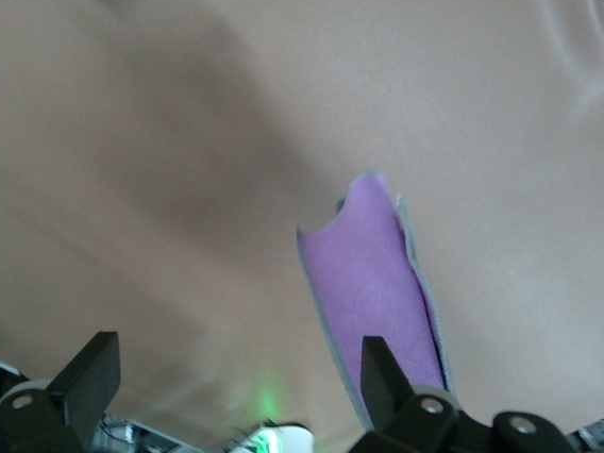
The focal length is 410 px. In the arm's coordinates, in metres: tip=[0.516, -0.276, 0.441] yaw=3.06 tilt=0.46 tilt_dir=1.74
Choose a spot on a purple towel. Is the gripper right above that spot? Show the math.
Purple towel: at (359, 262)
Spot straight below the gripper: (216, 79)
Gap right in the picture ≈ 0.084 m
Gap up in the picture ≈ -0.038 m
Picture right, in the arm's axes = (cos(yaw), sin(yaw)) = (cos(3.06), sin(3.06)) = (-0.997, 0.082)
Picture up, in the arm's axes = (-sin(yaw), cos(yaw)) = (-0.082, -0.997)
Move = gap right × picture right + gap up × picture up = 0.084 × (-0.997, 0.082) + (-0.038) × (-0.082, -0.997) = (-0.081, 0.045) m
Goal = tip + move = (0.516, -0.276) + (-0.081, 0.045) = (0.435, -0.231) m
Distance to move = √((-0.081)² + 0.045²) = 0.093 m
Lined up (within 0.02 m)? 0.093 ≥ 0.02, so no
